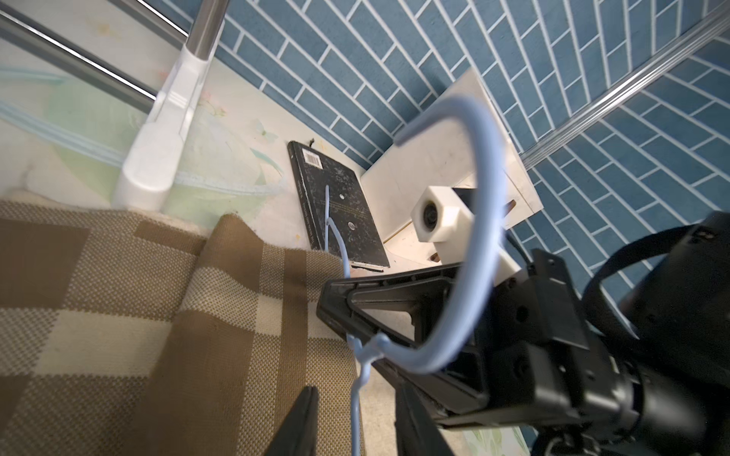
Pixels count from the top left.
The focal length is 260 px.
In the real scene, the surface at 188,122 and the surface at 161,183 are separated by 9.5cm, point to point.
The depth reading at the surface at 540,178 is 70.4cm.
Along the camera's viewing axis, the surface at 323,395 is 19.8cm out.
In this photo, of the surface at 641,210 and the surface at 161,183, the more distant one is the surface at 641,210.
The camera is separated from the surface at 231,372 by 16.9cm.
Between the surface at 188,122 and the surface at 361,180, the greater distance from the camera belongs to the surface at 361,180.
